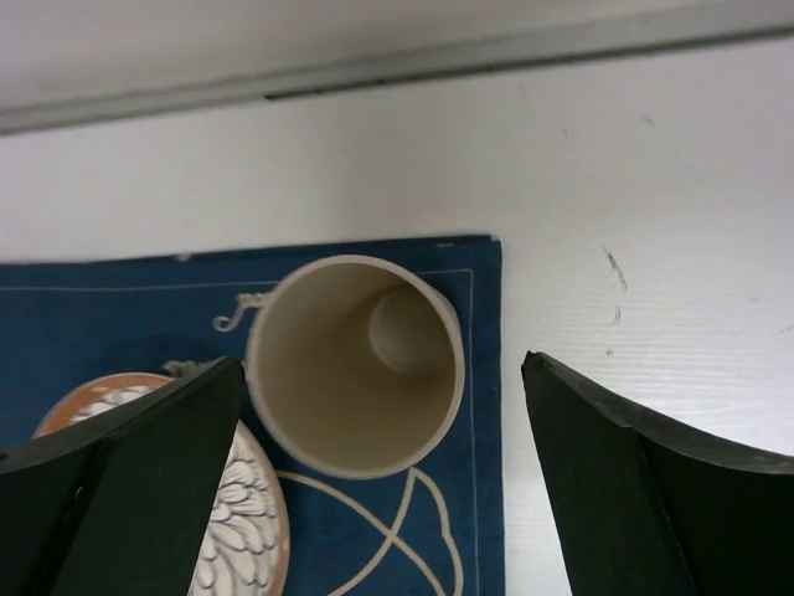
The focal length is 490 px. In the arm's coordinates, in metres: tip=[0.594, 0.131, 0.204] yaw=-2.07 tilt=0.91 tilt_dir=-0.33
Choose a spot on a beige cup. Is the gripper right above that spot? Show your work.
Beige cup: at (354, 356)
Where the gripper would land: (446, 335)
Gap right in the image ≈ -0.052 m
Gap up in the image ≈ -0.011 m
Image right, in the arm's axes = (cos(yaw), sin(yaw)) = (cos(-2.07), sin(-2.07)) = (-0.479, -0.878)
Image up, in the arm's axes = (-sin(yaw), cos(yaw)) = (0.878, -0.479)
Move = gap right × image right + gap up × image up = -0.052 × (-0.479, -0.878) + (-0.011) × (0.878, -0.479) = (0.015, 0.051) m
Target = tip + move = (0.594, 0.131) + (0.015, 0.051) = (0.609, 0.182) m
Length of the move = √(0.015² + 0.051²) = 0.053 m
Lined up (within 0.02 m)? 0.053 ≥ 0.02, so no
